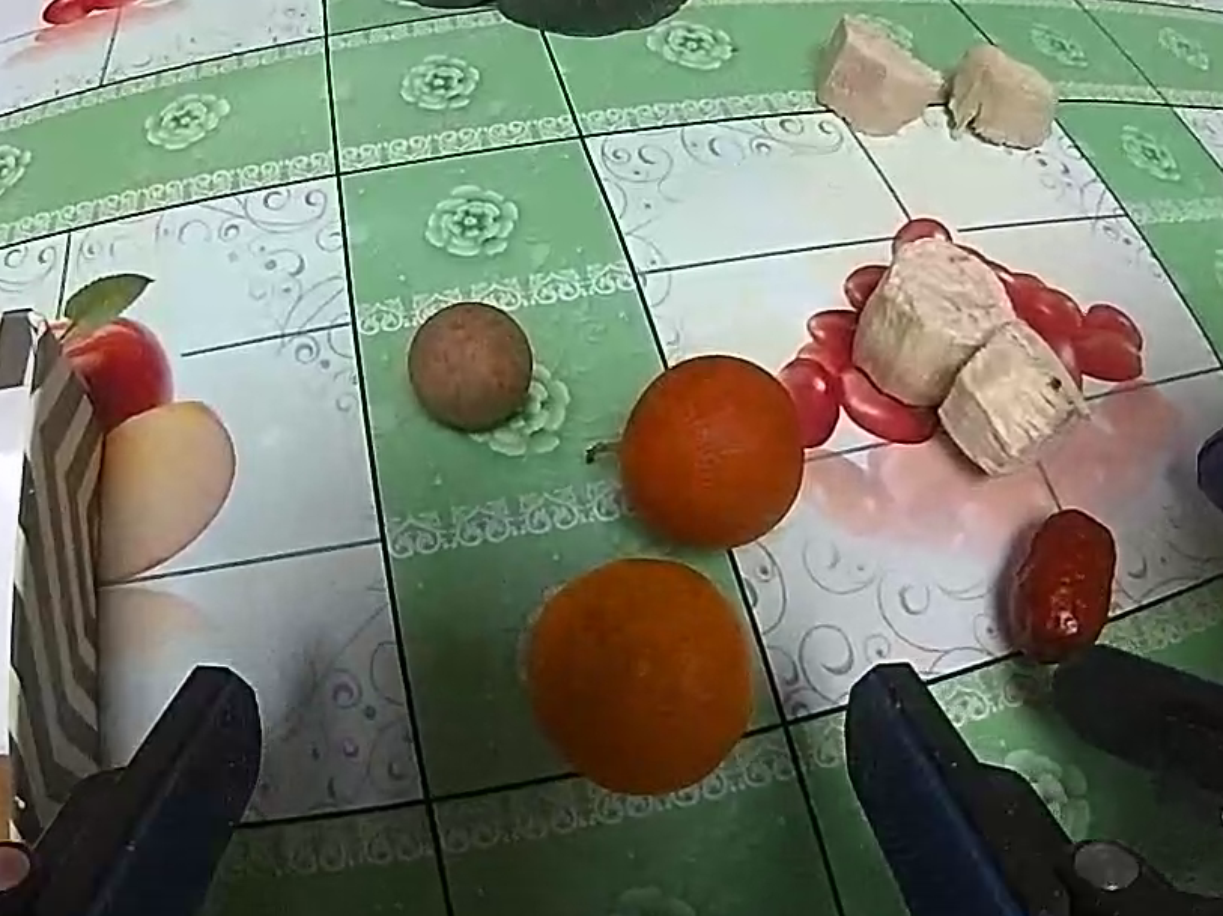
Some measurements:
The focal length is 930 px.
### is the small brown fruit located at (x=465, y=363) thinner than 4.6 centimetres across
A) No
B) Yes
B

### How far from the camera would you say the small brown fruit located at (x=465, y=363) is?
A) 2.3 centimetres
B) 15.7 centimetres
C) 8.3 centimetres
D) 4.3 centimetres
B

